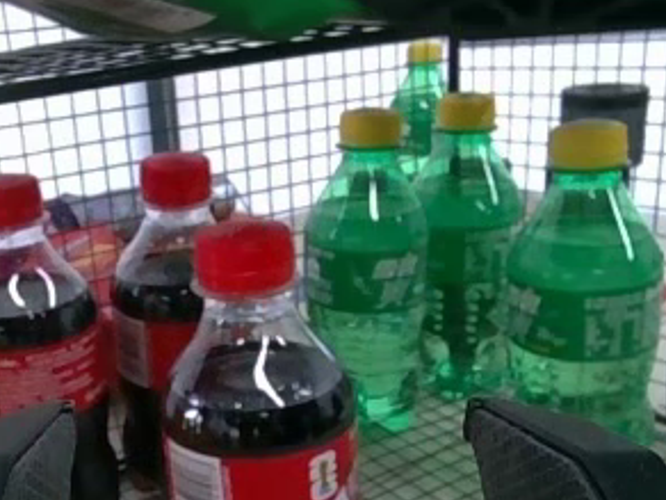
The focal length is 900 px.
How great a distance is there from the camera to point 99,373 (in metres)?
0.343

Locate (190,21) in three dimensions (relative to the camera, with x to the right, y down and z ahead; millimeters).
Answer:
(-32, -51, 203)

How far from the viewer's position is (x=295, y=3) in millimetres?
203

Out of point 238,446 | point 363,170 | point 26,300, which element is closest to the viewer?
point 238,446

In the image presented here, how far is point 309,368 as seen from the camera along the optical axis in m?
0.267

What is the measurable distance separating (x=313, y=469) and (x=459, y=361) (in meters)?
0.222

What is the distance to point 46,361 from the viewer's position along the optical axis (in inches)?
12.71

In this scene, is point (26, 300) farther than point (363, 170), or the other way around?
point (363, 170)

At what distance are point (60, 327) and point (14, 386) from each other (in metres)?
0.028

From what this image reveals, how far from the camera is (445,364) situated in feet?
1.545

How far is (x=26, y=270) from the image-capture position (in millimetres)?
330

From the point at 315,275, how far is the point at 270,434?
0.571 feet

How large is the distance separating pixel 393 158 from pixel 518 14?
248 millimetres

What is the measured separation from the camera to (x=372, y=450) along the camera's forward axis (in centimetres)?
43.8

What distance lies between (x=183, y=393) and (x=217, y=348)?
0.69 inches

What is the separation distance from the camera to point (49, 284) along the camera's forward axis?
332 millimetres

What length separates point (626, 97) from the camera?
2.382 ft

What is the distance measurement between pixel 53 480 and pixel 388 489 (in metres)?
0.335

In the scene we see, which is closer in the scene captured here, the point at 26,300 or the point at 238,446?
the point at 238,446

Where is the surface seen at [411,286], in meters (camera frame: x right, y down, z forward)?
(0.035, 0.018, 0.419)

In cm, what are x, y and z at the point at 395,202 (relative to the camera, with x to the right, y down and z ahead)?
(2.7, -2.0, 41.6)

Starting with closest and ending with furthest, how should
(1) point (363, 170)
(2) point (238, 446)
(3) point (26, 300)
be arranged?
(2) point (238, 446) → (3) point (26, 300) → (1) point (363, 170)
